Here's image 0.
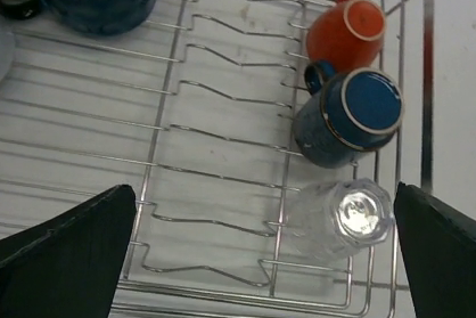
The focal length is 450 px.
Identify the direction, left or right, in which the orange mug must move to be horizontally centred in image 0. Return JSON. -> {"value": "left"}
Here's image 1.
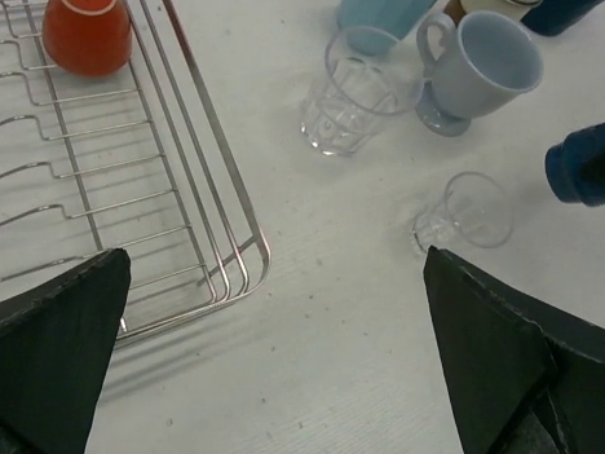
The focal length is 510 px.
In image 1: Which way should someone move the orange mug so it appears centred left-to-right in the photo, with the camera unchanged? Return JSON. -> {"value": "right"}
